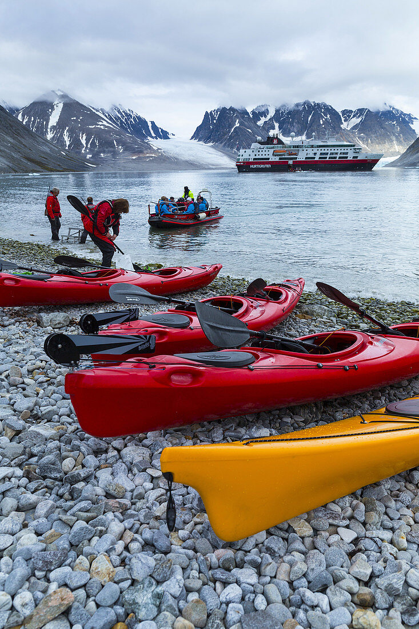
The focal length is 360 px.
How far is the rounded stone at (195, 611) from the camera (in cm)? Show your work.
Opposite edges: (195, 598), (195, 626)
True size ~ 12.3 cm
Size in pixels = 626 - 598 = 28 px
Distance from the camera = focal length * true size / size in pixels = 360 * 12.3 / 28 = 158.1 cm
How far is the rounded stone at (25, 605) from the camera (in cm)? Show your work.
Opposite edges: (15, 594), (33, 610)
True size ~ 9.9 cm
Size in pixels = sqrt((33 - 15)**2 + (610 - 594)**2) = 24 px
Distance from the camera = focal length * true size / size in pixels = 360 * 9.9 / 24 = 148.5 cm
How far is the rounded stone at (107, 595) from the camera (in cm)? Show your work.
Opposite edges: (117, 584), (99, 605)
True size ~ 12.3 cm
Size in pixels = sqrt((117 - 99)**2 + (605 - 584)**2) = 28 px
Distance from the camera = focal length * true size / size in pixels = 360 * 12.3 / 28 = 158.1 cm
